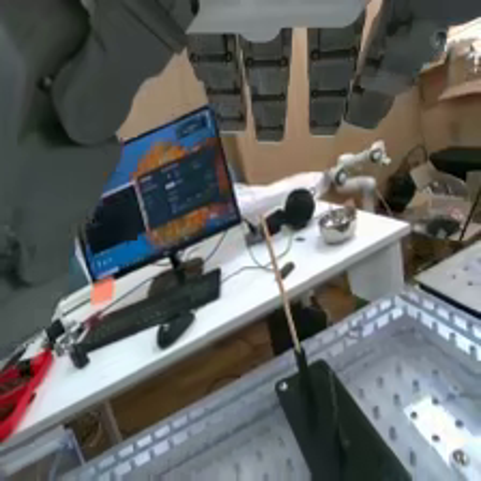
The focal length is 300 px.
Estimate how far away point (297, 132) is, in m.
2.623
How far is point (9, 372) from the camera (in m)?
0.834
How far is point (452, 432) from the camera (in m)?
0.256
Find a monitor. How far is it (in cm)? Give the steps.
Pixel: (168, 192)
Edge pixels: (87, 226), (226, 163)
Apparent size = √((226 − 87)² + (226 − 163)²) = 153 px
Actual size ≈ 50.5 cm
Depth = focal length × actual size / apparent size = 300 × 50.5 / 153 = 99.0 cm
